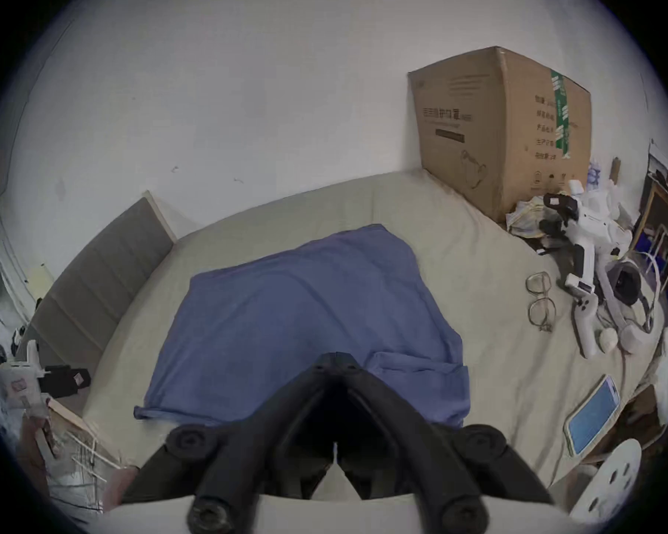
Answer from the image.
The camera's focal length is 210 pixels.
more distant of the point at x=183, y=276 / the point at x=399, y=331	the point at x=183, y=276
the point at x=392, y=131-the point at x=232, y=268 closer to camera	the point at x=232, y=268
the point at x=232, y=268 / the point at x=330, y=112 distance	77.1 cm
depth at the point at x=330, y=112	77.5 cm
